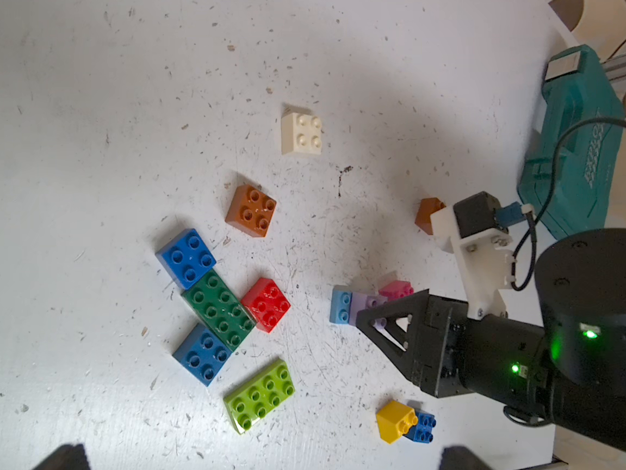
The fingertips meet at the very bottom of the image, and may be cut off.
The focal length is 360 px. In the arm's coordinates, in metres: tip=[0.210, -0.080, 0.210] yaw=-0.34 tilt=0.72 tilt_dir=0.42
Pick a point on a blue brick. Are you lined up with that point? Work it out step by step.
Blue brick: pixel (187, 257)
Where the gripper would land if it went straight down: (116, 335)
Error right in the image: about 0.045 m
Error up in the image: about 0.052 m
Image right, in the arm's axes = (cos(yaw), sin(yaw)) = (cos(-0.34), sin(-0.34)) = (0.943, -0.333)
Image up, in the arm's axes = (-sin(yaw), cos(yaw)) = (0.333, 0.943)
Move = error right * image right + error up * image up = 0.045 * (0.943, -0.333) + 0.052 * (0.333, 0.943) = (0.060, 0.034) m
Goal = tip + move = (0.210, -0.080) + (0.060, 0.034) = (0.270, -0.046) m
Length of the move = sqrt(0.060^2 + 0.034^2) = 0.069 m
Lined up (within 0.02 m)? 0.069 >= 0.02, so no
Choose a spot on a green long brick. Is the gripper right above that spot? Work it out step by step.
Green long brick: pixel (209, 296)
Where the gripper would land if it went straight down: (116, 335)
Error right in the image: about 0.067 m
Error up in the image: about 0.023 m
Image right, in the arm's axes = (cos(yaw), sin(yaw)) = (cos(-0.34), sin(-0.34)) = (0.943, -0.333)
Image up, in the arm's axes = (-sin(yaw), cos(yaw)) = (0.333, 0.943)
Move = error right * image right + error up * image up = 0.067 * (0.943, -0.333) + 0.023 * (0.333, 0.943) = (0.071, -0.001) m
Goal = tip + move = (0.210, -0.080) + (0.071, -0.001) = (0.281, -0.081) m
Length of the move = sqrt(0.071^2 + (-0.001)^2) = 0.071 m
Lined up (within 0.02 m)? 0.071 >= 0.02, so no
